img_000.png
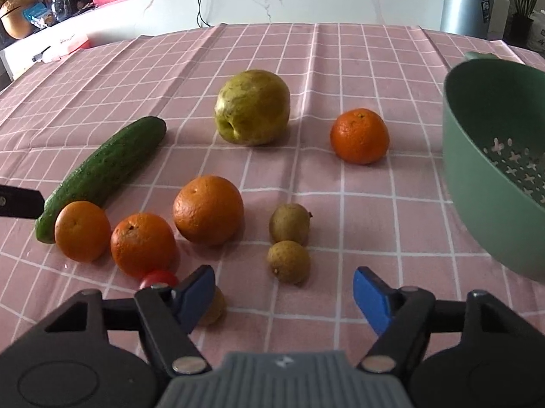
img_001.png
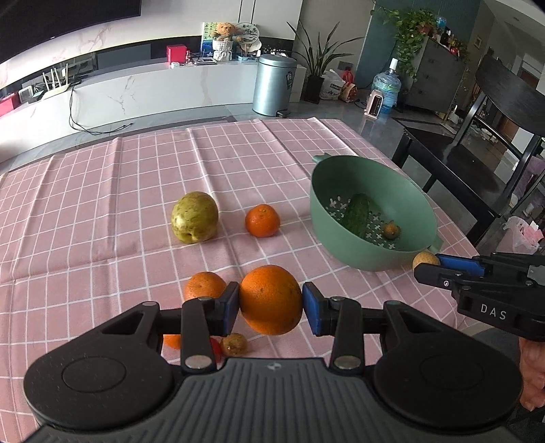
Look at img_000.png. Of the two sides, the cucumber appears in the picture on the left.
